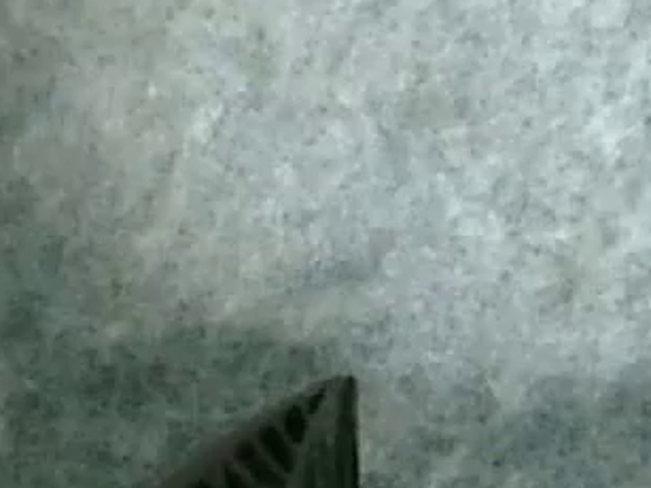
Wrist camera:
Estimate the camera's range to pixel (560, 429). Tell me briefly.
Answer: In camera coordinates, pixel (560, 429) has a depth of 13 centimeters.
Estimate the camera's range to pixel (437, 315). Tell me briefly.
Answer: In camera coordinates, pixel (437, 315) has a depth of 14 centimeters.
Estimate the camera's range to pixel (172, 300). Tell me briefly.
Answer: In camera coordinates, pixel (172, 300) has a depth of 14 centimeters.
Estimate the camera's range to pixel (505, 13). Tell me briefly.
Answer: In camera coordinates, pixel (505, 13) has a depth of 14 centimeters.
